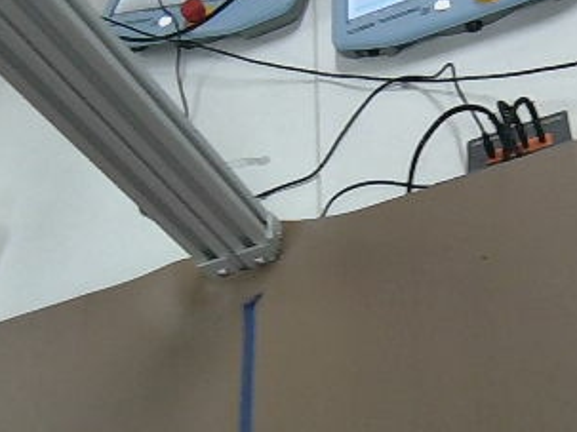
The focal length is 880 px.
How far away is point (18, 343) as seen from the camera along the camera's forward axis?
0.784 meters

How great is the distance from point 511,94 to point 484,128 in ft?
0.152

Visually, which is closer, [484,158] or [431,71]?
[484,158]

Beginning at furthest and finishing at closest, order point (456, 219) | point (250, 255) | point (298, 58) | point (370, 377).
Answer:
point (298, 58) > point (250, 255) > point (456, 219) > point (370, 377)

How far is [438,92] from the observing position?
86.6 cm

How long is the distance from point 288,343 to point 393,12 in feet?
1.386

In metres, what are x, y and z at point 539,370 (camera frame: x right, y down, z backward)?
(0.158, 0.097, -0.535)

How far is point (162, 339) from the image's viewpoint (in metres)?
0.705

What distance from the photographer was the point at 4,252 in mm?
1048

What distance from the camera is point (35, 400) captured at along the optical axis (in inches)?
28.93

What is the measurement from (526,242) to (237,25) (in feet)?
1.805

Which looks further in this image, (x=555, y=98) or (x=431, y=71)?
(x=431, y=71)

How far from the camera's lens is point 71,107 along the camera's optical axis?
0.566 meters

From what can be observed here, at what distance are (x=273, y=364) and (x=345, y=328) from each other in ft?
0.196

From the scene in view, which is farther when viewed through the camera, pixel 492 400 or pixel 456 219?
pixel 456 219

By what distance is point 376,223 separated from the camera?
66.9cm

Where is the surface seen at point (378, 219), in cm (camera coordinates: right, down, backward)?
(6.8, 0.3, -67.0)

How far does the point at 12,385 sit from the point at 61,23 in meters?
0.357

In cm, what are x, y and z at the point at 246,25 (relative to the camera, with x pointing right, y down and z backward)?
(-4.5, -21.5, -103.6)

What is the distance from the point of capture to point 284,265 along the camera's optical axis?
27.01 inches

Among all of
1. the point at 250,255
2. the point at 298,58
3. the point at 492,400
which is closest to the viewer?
the point at 492,400

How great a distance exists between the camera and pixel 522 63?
83.3 cm

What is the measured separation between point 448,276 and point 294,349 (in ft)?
0.407
